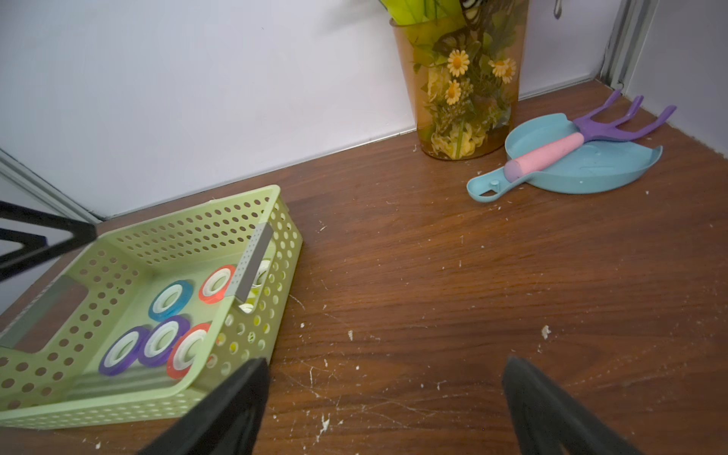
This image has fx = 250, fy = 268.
The end effector reaches the blue dustpan with its fingertips after moving 25.4 centimeters to the right, 2.0 centimeters up and 23.1 centimeters forward.
With respect to the fingers, the blue-teal tape roll is located on the left.
In the gripper's forward direction, the gap from the tips to the blue-teal tape roll measures 20.0 centimeters.
